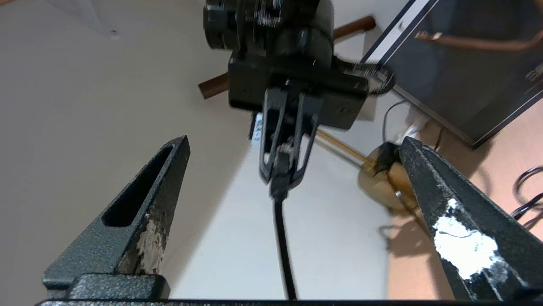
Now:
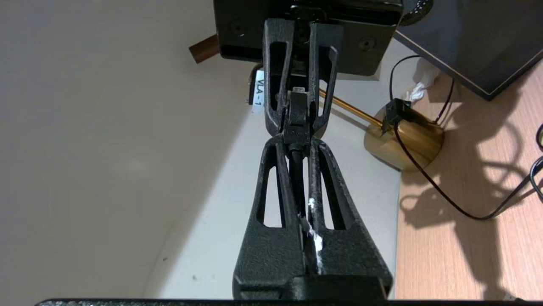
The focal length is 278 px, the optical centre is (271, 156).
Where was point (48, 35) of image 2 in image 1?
[70, 67]
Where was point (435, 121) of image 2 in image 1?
hidden
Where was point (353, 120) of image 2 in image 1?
[348, 158]
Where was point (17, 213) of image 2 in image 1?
[24, 235]
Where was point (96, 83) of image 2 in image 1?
[109, 113]
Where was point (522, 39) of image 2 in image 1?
[500, 98]
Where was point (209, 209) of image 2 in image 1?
[207, 240]
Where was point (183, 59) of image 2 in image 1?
[191, 94]
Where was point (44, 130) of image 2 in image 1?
[58, 155]
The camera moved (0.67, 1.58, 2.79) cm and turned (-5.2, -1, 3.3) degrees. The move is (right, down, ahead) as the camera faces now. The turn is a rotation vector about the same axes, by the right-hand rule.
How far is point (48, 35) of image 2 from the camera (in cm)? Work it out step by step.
Match in image 1: (70, 67)
Lens distortion: small
Without the rotation = (70, 67) rotated by (5.2, 1, -3.3) degrees = (65, 52)
Shift in x = 65 - 48 = 17 px
Pixels from centre = 65 - 271 = -206 px
Depth = (focal length × move right - pixels from centre × move ahead) / shift = (278 × 0.67 - (-206) × 2.79) / 17 = (186.26 - (-574.74)) / 17 = 761 / 17 = 44.8 cm
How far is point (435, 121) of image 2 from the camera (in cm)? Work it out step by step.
Match in image 1: hidden, so can't triangulate
Depth by eye ≈ 56.2 cm
